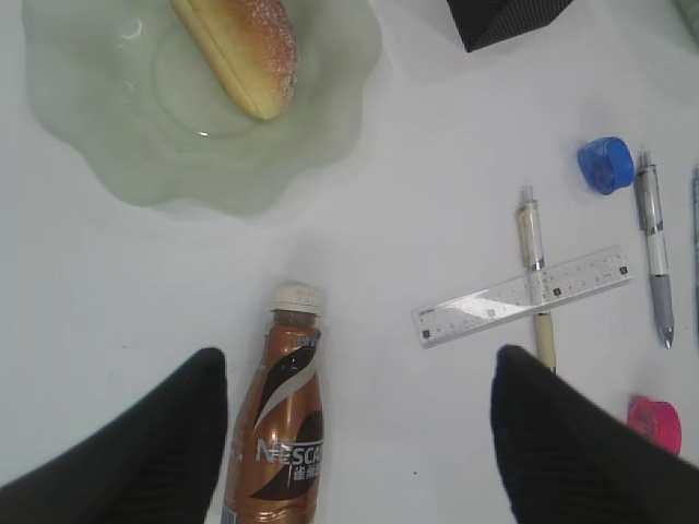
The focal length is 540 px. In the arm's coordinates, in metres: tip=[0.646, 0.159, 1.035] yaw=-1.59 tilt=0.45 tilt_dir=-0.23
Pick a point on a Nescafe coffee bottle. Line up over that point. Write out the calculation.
Nescafe coffee bottle: pixel (275, 459)
Spot straight below the gripper: (320, 315)
Gap right in the picture ≈ -0.026 m
Gap up in the picture ≈ -0.083 m
Picture right, in the arm's axes = (cos(yaw), sin(yaw)) = (cos(-1.59), sin(-1.59)) = (-0.019, -1.000)
Picture up, in the arm's axes = (-sin(yaw), cos(yaw)) = (1.000, -0.019)
Move = gap right × picture right + gap up × picture up = -0.026 × (-0.019, -1.000) + (-0.083) × (1.000, -0.019) = (-0.083, 0.028) m
Target = tip + move = (0.646, 0.159) + (-0.083, 0.028) = (0.563, 0.187) m
Distance to move = √((-0.083)² + 0.028²) = 0.088 m
Lined up before the move (within 0.02 m)? 0.088 ≥ 0.02, so no
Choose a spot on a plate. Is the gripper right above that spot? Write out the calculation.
Plate: pixel (122, 86)
Spot straight below the gripper: (320, 315)
Gap right in the picture ≈ -0.136 m
Gap up in the picture ≈ 0.156 m
Picture right, in the arm's axes = (cos(yaw), sin(yaw)) = (cos(-1.59), sin(-1.59)) = (-0.019, -1.000)
Picture up, in the arm's axes = (-sin(yaw), cos(yaw)) = (1.000, -0.019)
Move = gap right × picture right + gap up × picture up = -0.136 × (-0.019, -1.000) + 0.156 × (1.000, -0.019) = (0.159, 0.133) m
Target = tip + move = (0.646, 0.159) + (0.159, 0.133) = (0.805, 0.292) m
Distance to move = √(0.159² + 0.133²) = 0.207 m
Lined up (within 0.02 m)? 0.207 ≥ 0.02, so no
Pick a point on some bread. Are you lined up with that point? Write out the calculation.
Bread: pixel (246, 40)
Spot straight below the gripper: (320, 315)
Gap right in the picture ≈ -0.048 m
Gap up in the picture ≈ 0.172 m
Picture right, in the arm's axes = (cos(yaw), sin(yaw)) = (cos(-1.59), sin(-1.59)) = (-0.019, -1.000)
Picture up, in the arm's axes = (-sin(yaw), cos(yaw)) = (1.000, -0.019)
Move = gap right × picture right + gap up × picture up = -0.048 × (-0.019, -1.000) + 0.172 × (1.000, -0.019) = (0.173, 0.045) m
Target = tip + move = (0.646, 0.159) + (0.173, 0.045) = (0.819, 0.204) m
Distance to move = √(0.173² + 0.045²) = 0.179 m
Lined up (within 0.02 m)? 0.179 ≥ 0.02, so no
